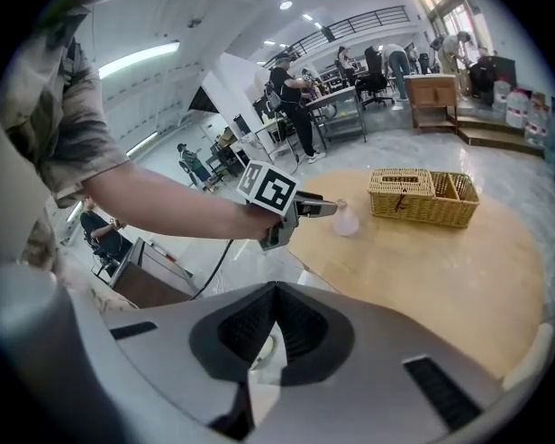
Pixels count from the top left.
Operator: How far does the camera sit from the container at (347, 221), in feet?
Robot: 1.3 ft
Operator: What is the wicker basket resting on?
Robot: The wicker basket is on the wooden tabletop.
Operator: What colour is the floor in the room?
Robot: Grey
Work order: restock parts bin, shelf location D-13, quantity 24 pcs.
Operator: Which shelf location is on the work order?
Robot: The shelf location is D-13.
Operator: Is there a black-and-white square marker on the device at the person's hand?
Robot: Yes, there is.
